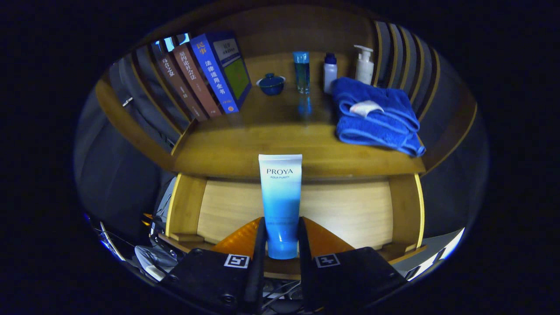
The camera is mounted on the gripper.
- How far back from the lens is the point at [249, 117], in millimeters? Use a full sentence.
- Measured from the camera, the point at [249, 117] is 306mm away.
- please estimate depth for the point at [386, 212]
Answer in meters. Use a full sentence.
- In camera coordinates, the point at [386, 212] has a depth of 0.246m.
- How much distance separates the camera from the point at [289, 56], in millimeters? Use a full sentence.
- Measured from the camera, the point at [289, 56] is 290mm away.
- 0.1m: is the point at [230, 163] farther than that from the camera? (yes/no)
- Yes.
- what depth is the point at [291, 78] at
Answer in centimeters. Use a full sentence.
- The camera is separated from the point at [291, 78] by 36.8cm.
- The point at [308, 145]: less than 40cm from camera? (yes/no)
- Yes.
